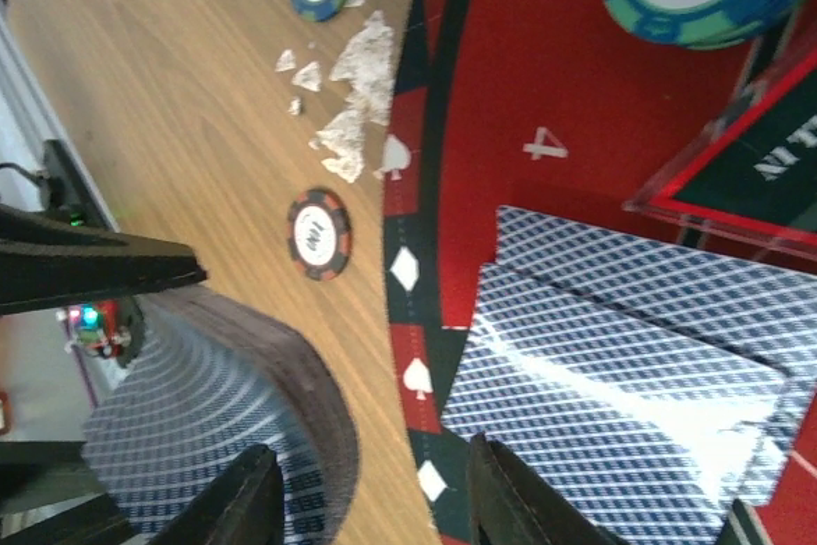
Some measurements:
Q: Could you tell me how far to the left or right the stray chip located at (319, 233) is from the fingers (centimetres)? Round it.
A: Left by 2 centimetres
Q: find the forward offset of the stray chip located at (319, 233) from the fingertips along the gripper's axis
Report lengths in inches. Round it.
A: About 6 inches
